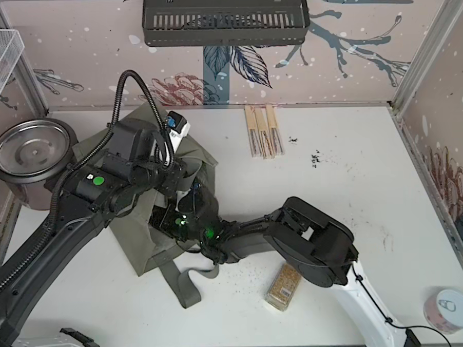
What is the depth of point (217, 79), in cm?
120.5
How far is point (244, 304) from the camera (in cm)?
84.1
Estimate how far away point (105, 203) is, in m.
0.52
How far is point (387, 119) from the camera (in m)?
1.20
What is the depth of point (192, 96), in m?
1.25
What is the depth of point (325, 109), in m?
1.26
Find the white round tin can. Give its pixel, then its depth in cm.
(445, 311), 77.4 cm
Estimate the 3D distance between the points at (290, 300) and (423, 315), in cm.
29.8
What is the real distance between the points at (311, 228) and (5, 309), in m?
0.47
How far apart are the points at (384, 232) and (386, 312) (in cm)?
35.3
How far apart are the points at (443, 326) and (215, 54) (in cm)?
87.1
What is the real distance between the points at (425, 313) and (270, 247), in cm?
48.9
